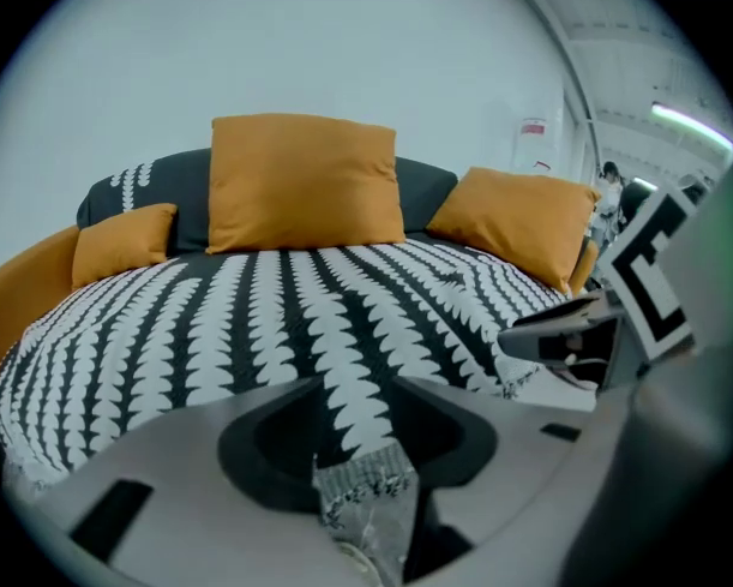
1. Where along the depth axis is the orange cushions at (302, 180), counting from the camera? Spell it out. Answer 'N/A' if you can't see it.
thirteen inches
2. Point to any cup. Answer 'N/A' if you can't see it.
N/A
